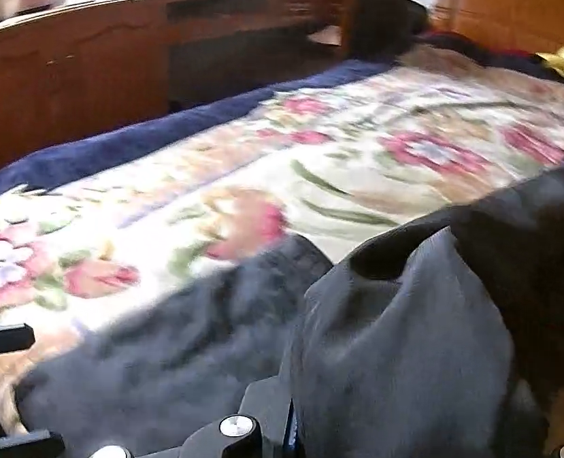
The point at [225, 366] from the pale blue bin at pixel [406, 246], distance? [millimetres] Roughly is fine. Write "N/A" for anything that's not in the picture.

N/A

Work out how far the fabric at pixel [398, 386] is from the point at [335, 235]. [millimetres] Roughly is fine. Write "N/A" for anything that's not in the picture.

453

